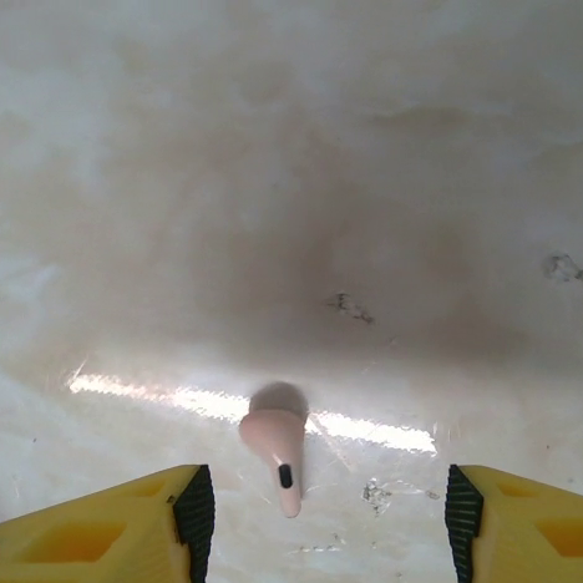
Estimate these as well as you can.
- how far left or right do the fingers have to go to be in line with the pale pink earbud located at (273, 432)
Measure in inches.
- left: 0.6in
- Report the depth value at the pale pink earbud located at (273, 432). Measure in inches.
- 4.8in
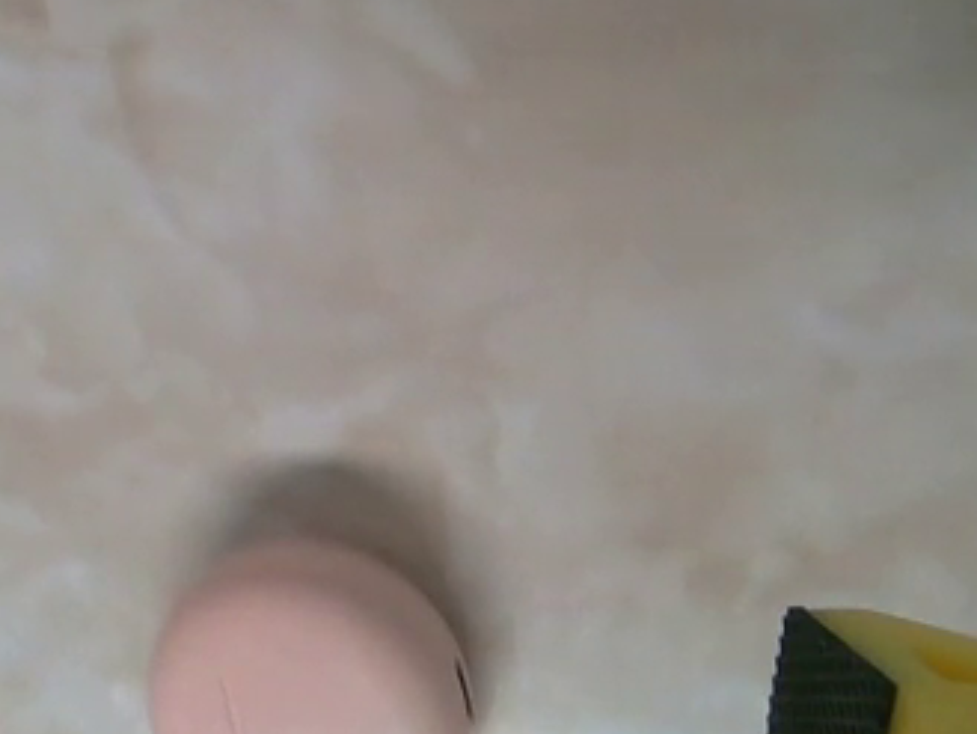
- how far left or right do the fingers have to go to be in line with the round pale pink charging case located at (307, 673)
Measure in inches.
- left: 0.2in
- Report the depth value at the round pale pink charging case. Measure in inches.
- 6.5in
